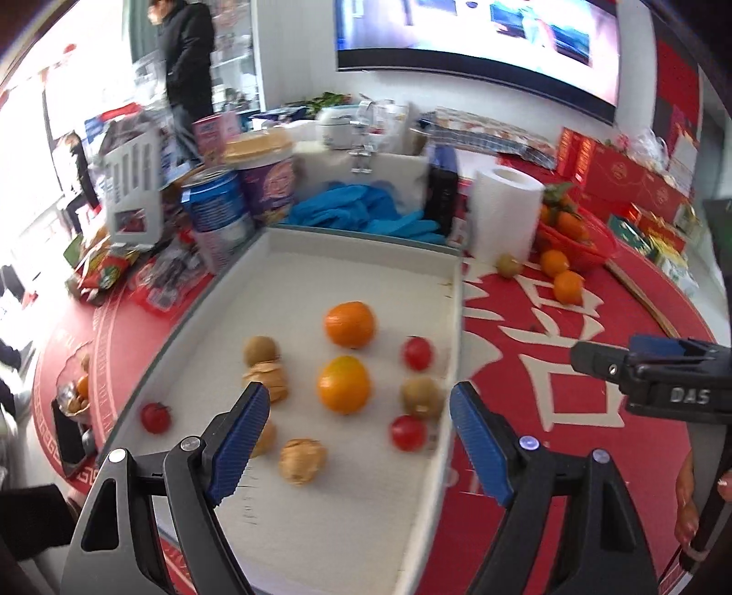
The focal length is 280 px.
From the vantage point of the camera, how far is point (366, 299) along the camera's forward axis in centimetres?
25.1

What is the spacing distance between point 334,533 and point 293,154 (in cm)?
36.3

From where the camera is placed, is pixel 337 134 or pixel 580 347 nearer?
pixel 580 347

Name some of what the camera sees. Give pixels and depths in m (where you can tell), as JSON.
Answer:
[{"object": "shallow white tray", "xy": [320, 256], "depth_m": 0.294}, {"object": "red basket", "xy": [590, 242]}, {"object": "white paper roll", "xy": [503, 211], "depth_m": 0.242}]

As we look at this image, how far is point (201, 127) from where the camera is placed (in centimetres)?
23.8

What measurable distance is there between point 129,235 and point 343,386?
32.7 cm

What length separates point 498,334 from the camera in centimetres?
22.2

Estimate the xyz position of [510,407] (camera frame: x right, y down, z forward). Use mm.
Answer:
(111, 69, 176)

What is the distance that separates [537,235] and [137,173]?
47.5 centimetres

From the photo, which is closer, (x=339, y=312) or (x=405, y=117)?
(x=339, y=312)

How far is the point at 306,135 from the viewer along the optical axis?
1.041 feet

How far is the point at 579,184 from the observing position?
39.40 inches

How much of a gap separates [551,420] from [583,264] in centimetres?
22.0

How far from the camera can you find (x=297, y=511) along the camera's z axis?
132 mm

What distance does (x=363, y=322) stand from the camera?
7.71 inches

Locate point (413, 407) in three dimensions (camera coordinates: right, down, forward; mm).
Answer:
(34, 58, 164)

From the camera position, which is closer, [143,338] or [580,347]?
[580,347]

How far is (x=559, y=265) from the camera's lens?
25.2cm
